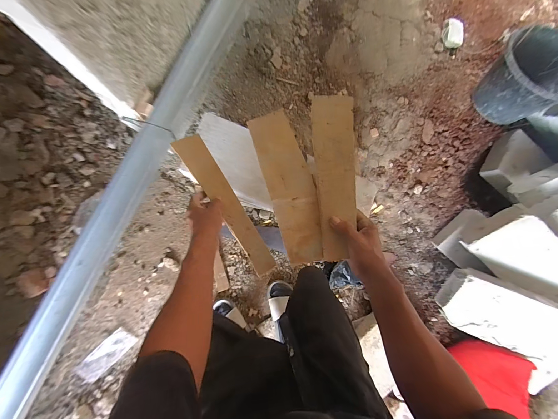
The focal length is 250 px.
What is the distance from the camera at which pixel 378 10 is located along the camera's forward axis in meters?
1.088

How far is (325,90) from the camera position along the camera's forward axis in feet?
3.404

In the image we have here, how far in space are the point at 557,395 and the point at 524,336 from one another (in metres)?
0.597

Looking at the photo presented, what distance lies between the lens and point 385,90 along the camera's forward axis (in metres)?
1.045

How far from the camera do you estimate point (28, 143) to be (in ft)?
2.967

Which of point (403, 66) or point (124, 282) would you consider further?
point (403, 66)

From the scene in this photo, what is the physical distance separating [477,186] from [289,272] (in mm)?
822

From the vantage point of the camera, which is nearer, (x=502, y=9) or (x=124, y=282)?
(x=124, y=282)

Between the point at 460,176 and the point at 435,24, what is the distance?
0.672 metres

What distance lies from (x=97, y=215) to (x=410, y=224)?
3.467 ft

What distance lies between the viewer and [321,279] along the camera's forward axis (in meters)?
0.580

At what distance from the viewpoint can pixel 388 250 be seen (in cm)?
101.8

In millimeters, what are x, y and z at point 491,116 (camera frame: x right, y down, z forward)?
(764, -333, 901)

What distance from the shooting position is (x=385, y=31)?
1.076 m

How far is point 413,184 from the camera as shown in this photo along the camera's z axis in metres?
1.022

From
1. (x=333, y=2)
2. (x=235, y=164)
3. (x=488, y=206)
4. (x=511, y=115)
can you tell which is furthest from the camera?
(x=333, y=2)

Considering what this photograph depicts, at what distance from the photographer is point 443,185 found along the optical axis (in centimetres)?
99.1

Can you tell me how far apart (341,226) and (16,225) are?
1.114 meters

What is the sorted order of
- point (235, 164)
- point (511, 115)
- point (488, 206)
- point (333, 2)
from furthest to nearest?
point (333, 2) → point (488, 206) → point (511, 115) → point (235, 164)

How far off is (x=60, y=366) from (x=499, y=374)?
1481mm

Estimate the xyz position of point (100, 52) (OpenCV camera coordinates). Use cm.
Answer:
(-30.6, -27.0, 43.0)

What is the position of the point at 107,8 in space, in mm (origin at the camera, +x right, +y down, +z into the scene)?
(-274, -321, 402)

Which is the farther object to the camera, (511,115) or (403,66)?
(403,66)
